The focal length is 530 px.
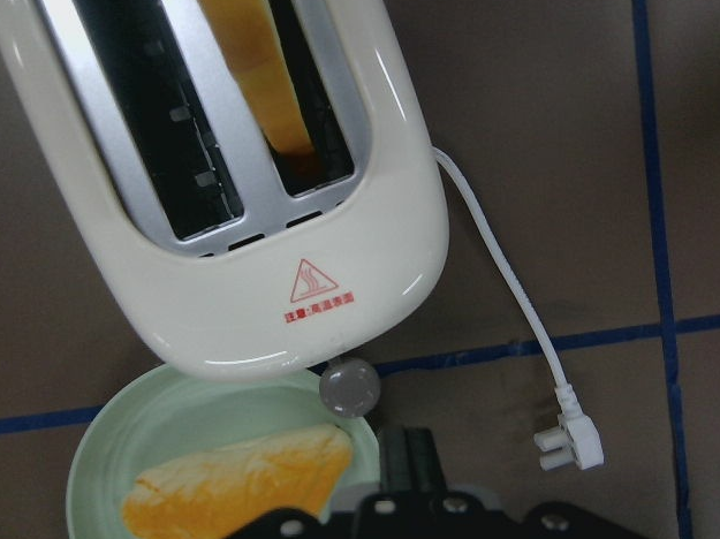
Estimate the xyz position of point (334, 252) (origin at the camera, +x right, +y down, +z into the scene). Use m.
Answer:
(-0.009, -0.006, 0.190)

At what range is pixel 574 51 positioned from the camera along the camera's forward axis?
0.34 m

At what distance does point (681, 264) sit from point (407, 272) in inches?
10.13

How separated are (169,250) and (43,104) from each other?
2.51 inches

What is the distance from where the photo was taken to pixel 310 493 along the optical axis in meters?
0.32

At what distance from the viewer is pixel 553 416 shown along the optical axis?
1.180 ft

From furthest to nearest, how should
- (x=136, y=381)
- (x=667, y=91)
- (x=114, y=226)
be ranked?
1. (x=667, y=91)
2. (x=136, y=381)
3. (x=114, y=226)

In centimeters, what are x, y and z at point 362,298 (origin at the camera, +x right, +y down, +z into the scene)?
(0.1, 1.1, 19.2)

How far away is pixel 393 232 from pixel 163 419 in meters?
0.23

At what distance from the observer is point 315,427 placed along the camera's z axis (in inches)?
13.28

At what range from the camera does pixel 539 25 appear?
338mm

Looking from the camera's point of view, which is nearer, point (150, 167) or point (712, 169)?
point (150, 167)

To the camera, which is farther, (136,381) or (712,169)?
(712,169)

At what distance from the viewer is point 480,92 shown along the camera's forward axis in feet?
1.11

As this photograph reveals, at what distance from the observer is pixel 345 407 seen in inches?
8.36

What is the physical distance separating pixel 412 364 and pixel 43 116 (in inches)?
9.84

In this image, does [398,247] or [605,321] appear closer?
[398,247]

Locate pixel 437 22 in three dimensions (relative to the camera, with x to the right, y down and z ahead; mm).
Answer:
(49, -157, 335)

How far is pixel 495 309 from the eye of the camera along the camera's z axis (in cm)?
35.1

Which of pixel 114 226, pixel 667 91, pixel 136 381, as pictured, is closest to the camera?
pixel 114 226

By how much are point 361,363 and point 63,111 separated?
13.9 centimetres

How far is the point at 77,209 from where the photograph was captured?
18.6cm

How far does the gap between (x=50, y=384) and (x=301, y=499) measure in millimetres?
175
